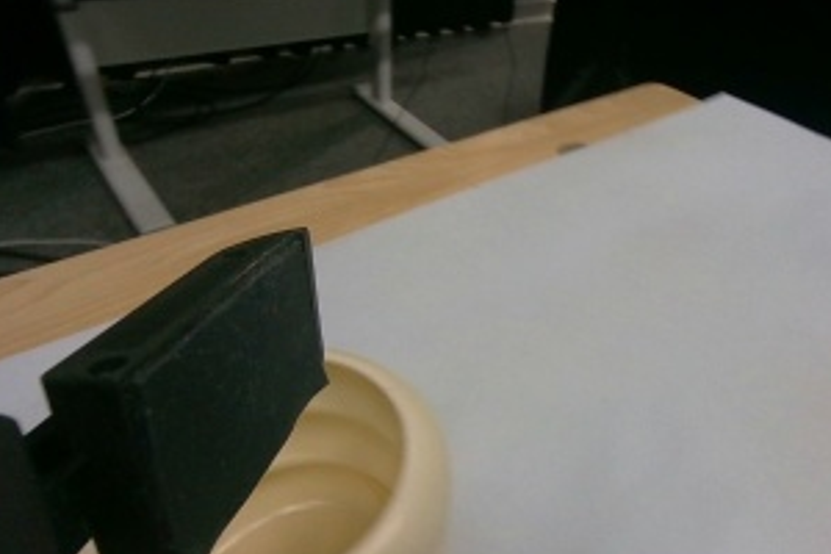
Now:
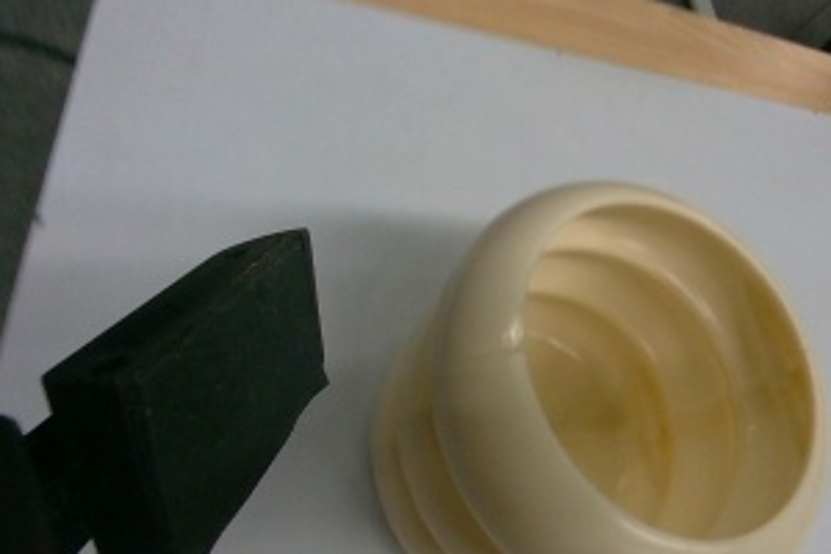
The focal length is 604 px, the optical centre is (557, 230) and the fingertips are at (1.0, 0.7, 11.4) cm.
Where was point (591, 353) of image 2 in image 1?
[339, 493]
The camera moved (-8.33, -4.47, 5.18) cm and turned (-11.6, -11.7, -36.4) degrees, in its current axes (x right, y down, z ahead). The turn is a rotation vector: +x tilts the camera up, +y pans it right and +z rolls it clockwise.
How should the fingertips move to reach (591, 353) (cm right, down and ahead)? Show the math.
In image 1: (339, 493)
Lens distortion: small
Without the rotation = (339, 493) rotated by (11.6, 11.7, 36.4) degrees = (405, 230)
Shift in x = 405 - 591 = -186 px
Pixels from centre = 405 - 557 = -152 px
Depth = (focal length * move right - pixels from centre * move ahead) / shift = (604 * (-8.33) - (-152) * 5.18) / (-186) = (-5031.32 - (-787.36)) / (-186) = -4243.96 / (-186) = 22.8 cm
Right of the camera = (x - centre x) * depth / focal length = (591 - 557) * 22.8 / 604 = 1.3 cm
Down from the camera = (y - centre y) * depth / focal length = (353 - 230) * 22.8 / 604 = 4.6 cm
Offset = (right, down, depth) - fingertips = (1.3, 4.6, 22.8) - (1.0, 0.7, 11.4) = (0.3, 3.9, 11.4) cm
Would closing now pinch that exact spot? no
